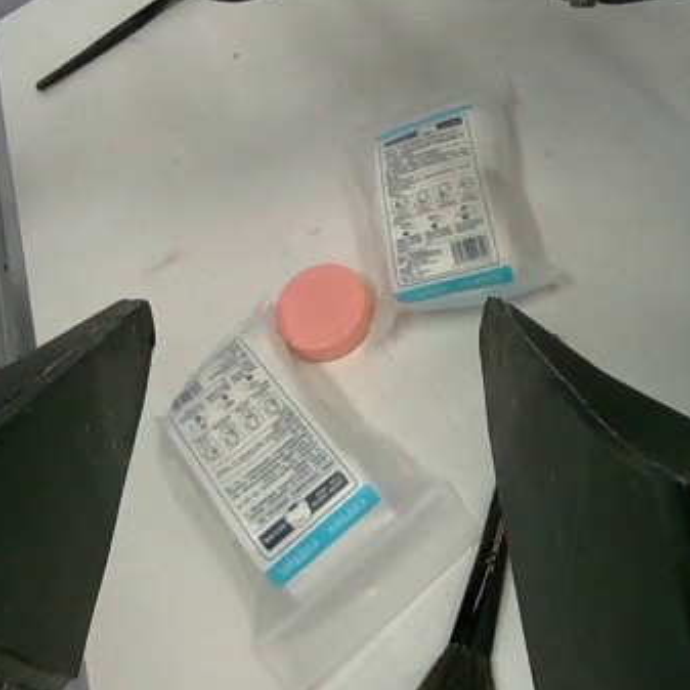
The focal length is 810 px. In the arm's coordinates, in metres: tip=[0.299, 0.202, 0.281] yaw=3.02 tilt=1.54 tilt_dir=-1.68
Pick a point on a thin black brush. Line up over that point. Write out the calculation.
Thin black brush: at (459, 680)
Where the gripper would land: (526, 617)
Gap right in the picture ≈ -0.030 m
Gap up in the picture ≈ -0.024 m
Picture right, in the arm's axes = (cos(yaw), sin(yaw)) = (cos(3.02), sin(3.02)) = (-0.993, 0.121)
Picture up, in the arm's axes = (-sin(yaw), cos(yaw)) = (-0.121, -0.993)
Move = gap right × picture right + gap up × picture up = -0.030 × (-0.993, 0.121) + (-0.024) × (-0.121, -0.993) = (0.033, 0.020) m
Goal = tip + move = (0.299, 0.202) + (0.033, 0.020) = (0.332, 0.222) m
Length of the move = √(0.033² + 0.020²) = 0.039 m
Lined up to begin with (within 0.02 m)? 0.039 ≥ 0.02, so no
